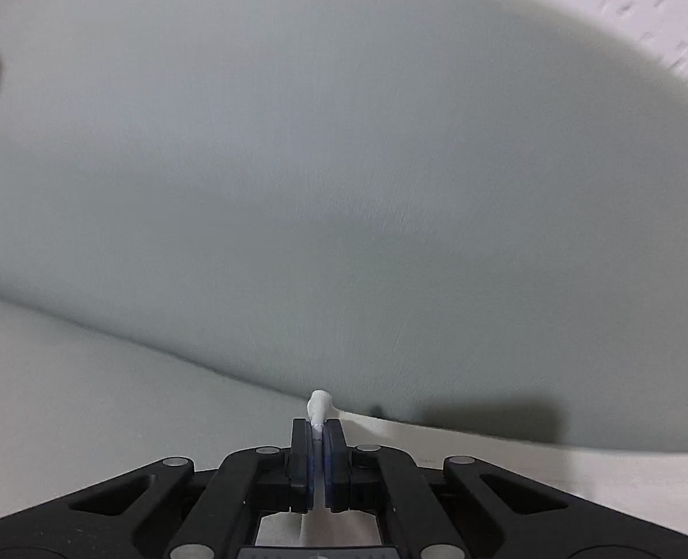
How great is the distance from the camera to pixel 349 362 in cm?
26.8

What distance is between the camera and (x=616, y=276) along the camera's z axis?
0.777 ft

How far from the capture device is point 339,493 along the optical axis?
97 mm

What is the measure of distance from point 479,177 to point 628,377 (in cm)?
17.4

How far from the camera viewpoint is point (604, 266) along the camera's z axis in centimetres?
23.7

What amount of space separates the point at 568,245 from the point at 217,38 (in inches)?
10.04

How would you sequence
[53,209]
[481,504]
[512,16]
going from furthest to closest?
[53,209]
[512,16]
[481,504]

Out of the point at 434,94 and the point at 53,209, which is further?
the point at 53,209

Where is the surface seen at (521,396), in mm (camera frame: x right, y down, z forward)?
(119, 75, 260)

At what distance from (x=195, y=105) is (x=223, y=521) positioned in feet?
0.824

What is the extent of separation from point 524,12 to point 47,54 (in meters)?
0.352

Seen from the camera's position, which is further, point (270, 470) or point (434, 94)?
point (434, 94)

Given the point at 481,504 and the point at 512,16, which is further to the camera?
the point at 512,16

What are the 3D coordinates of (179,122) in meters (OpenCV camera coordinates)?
(-0.104, -0.104, 0.251)

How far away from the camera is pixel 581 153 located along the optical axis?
0.227 m

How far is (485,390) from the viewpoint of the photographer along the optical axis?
26.2cm

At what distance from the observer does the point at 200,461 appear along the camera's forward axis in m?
0.202

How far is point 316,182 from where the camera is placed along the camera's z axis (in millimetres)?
249

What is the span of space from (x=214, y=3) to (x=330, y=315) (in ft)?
0.738

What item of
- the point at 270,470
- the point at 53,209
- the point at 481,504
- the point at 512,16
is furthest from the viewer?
the point at 53,209

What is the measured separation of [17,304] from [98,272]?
104 mm

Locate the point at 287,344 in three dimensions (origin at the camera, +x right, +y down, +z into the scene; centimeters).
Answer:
(-3.6, 4.1, 27.0)

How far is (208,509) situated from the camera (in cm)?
6.8
